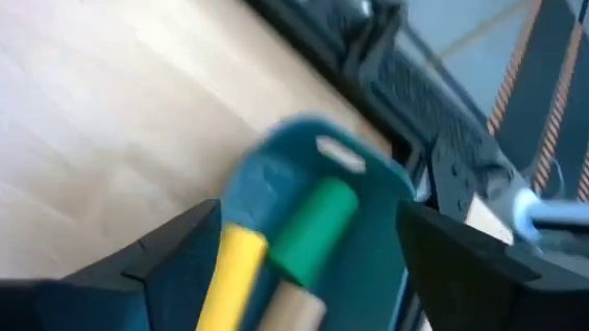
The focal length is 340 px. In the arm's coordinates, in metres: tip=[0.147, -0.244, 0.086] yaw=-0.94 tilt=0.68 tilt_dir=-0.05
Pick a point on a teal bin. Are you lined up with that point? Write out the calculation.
Teal bin: pixel (286, 162)
Spot straight below the gripper: (219, 207)
Error right in the image ≈ 0.041 m
Error up in the image ≈ 0.027 m
Image right, in the arm's axes = (cos(yaw), sin(yaw)) = (cos(-0.94), sin(-0.94)) = (0.590, -0.808)
Image up, in the arm's axes = (-sin(yaw), cos(yaw)) = (0.808, 0.590)
Move = error right × image right + error up × image up = 0.041 × (0.590, -0.808) + 0.027 × (0.808, 0.590) = (0.046, -0.017) m
New position = tip + move = (0.147, -0.244) + (0.046, -0.017) = (0.193, -0.261) m
Length of the move = √(0.046² + (-0.017)²) = 0.049 m
Lined up (within 0.02 m)? 0.049 ≥ 0.02, so no
